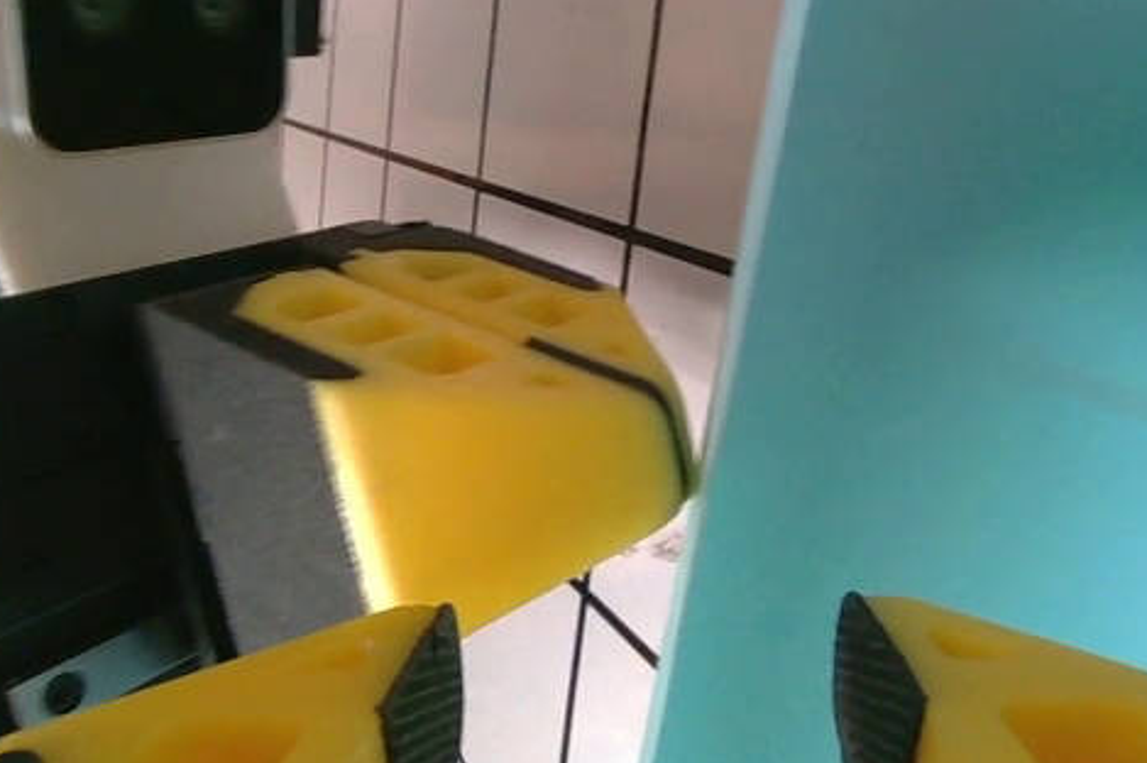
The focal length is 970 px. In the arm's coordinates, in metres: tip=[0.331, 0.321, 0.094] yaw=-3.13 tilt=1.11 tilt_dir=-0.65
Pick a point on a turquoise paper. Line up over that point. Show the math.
Turquoise paper: pixel (1065, 380)
Going straight down, the gripper lands at: (1137, 566)
Offset right in the picture ≈ -0.009 m
Offset up in the picture ≈ 0.026 m
Picture right, in the arm's axes = (cos(yaw), sin(yaw)) = (cos(-3.13), sin(-3.13)) = (-1.000, -0.012)
Picture up, in the arm's axes = (-sin(yaw), cos(yaw)) = (0.012, -1.000)
Move = offset right × picture right + offset up × picture up = -0.009 × (-1.000, -0.012) + 0.026 × (0.012, -1.000) = (0.009, -0.026) m
New position = tip + move = (0.331, 0.321) + (0.009, -0.026) = (0.340, 0.295) m
Distance to move = √(0.009² + (-0.026)²) = 0.028 m
Lined up to begin with (within 0.02 m)? 0.028 ≥ 0.02, so no
